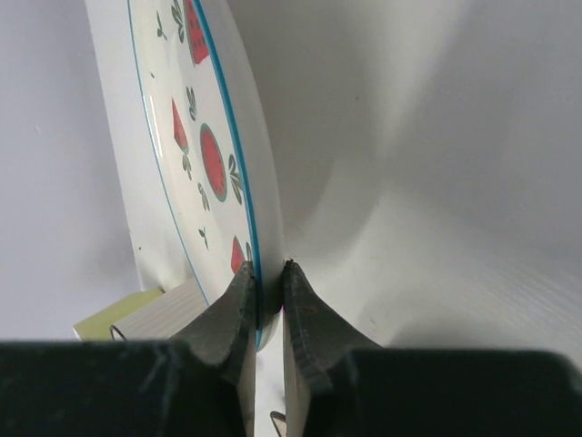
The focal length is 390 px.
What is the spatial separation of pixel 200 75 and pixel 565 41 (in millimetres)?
129

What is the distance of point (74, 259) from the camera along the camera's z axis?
52.1cm

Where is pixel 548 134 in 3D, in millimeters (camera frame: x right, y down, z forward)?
(81, -26, 126)

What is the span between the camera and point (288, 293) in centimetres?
10.9

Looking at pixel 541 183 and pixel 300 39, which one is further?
pixel 300 39

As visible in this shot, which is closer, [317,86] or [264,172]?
[264,172]

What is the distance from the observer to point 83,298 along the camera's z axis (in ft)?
1.892

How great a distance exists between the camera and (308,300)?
0.103 meters

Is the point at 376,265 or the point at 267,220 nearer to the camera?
the point at 267,220

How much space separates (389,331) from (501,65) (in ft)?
0.474

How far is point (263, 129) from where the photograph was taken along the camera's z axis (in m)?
0.116

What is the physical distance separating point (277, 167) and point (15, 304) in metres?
0.456

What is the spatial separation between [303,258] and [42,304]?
454mm

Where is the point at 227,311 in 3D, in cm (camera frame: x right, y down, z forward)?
(-1.5, 2.2, 9.4)

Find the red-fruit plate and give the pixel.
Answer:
[207,155]

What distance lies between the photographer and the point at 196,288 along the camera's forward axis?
1.205 feet

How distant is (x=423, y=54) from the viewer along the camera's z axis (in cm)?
14.2

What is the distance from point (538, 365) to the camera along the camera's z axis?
0.111ft
